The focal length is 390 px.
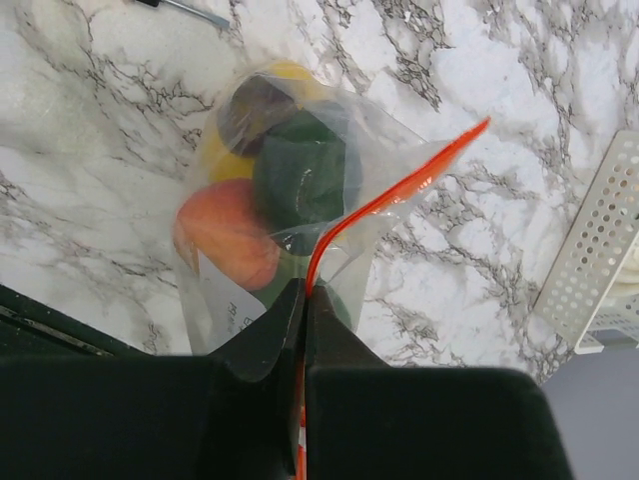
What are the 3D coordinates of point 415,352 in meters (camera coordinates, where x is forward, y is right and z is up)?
(0.533, 0.128, -0.147)

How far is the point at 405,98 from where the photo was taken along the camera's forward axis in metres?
0.367

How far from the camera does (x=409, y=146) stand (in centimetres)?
38.2

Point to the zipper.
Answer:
(399, 190)

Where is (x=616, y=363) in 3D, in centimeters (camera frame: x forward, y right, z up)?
(66.0, 50.2, -20.2)

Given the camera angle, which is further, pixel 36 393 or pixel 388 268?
pixel 388 268

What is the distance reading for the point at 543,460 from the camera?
2.8 cm

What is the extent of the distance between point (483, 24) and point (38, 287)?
462mm

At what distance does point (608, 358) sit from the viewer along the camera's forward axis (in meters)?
0.670

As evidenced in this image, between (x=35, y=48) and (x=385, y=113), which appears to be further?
(x=385, y=113)

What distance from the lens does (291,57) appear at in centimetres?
31.8

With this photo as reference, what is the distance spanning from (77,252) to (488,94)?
1.361 feet

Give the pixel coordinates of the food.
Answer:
(300, 179)

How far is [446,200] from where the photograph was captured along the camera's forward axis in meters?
0.437

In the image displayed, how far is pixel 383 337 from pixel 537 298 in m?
0.255

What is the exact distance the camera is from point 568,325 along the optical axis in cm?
52.0

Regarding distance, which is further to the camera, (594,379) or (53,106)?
(594,379)

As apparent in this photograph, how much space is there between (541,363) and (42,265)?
71.7cm

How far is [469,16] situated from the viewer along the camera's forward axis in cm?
35.4
